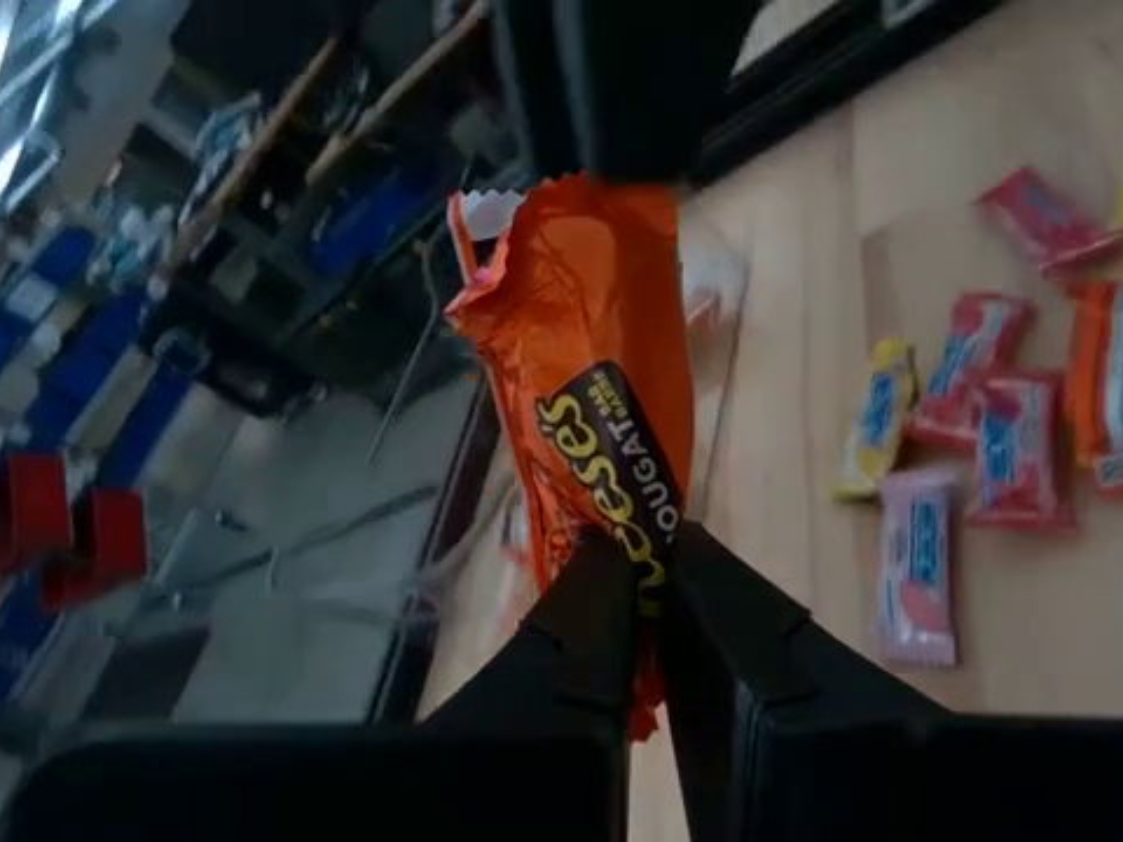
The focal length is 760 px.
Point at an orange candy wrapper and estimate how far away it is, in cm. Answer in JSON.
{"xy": [565, 307], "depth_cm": 10.1}
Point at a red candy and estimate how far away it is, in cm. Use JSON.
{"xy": [1023, 501], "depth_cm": 21.3}
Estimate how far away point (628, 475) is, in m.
0.096
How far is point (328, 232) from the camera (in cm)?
311.6
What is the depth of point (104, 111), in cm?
420.0
